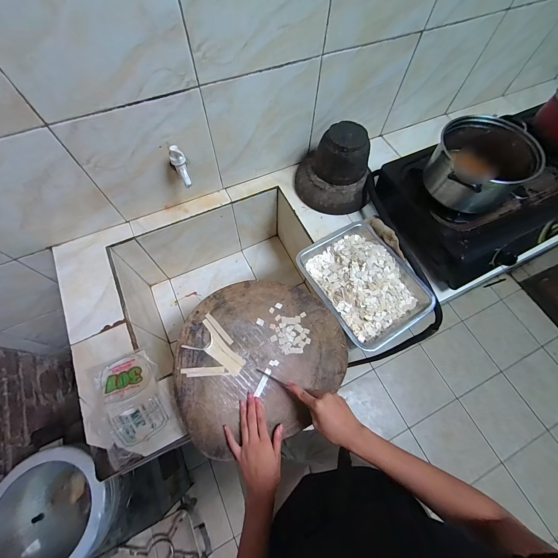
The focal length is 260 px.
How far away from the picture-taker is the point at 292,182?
842 mm

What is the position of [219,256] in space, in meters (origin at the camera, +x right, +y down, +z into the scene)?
(-0.226, -0.087, 1.001)

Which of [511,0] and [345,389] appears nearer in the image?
[511,0]

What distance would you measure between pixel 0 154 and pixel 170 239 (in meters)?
0.39

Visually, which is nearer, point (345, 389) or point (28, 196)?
point (28, 196)

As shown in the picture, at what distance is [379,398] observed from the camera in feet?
4.18

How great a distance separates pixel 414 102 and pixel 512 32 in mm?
303

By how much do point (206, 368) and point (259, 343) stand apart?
0.12m

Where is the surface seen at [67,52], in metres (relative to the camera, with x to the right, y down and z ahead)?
(-0.341, -0.367, 0.424)

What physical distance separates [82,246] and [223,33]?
0.61m

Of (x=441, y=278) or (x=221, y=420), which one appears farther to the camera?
(x=441, y=278)

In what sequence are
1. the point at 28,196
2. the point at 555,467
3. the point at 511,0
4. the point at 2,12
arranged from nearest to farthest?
the point at 2,12, the point at 28,196, the point at 511,0, the point at 555,467

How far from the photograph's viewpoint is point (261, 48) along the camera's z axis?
54.5 cm

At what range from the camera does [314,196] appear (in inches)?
30.35

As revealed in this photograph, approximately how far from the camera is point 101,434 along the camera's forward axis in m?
0.53

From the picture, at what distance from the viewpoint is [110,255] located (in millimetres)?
723

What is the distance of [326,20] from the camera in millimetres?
550

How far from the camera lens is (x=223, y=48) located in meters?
0.52

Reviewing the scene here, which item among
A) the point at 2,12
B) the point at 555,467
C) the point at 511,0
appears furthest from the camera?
the point at 555,467

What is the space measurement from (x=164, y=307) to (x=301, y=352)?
0.59 m

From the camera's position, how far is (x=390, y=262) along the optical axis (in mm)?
680

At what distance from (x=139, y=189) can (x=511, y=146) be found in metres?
0.90

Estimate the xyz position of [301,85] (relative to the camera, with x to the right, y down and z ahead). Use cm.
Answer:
(5.5, -47.7, 64.8)
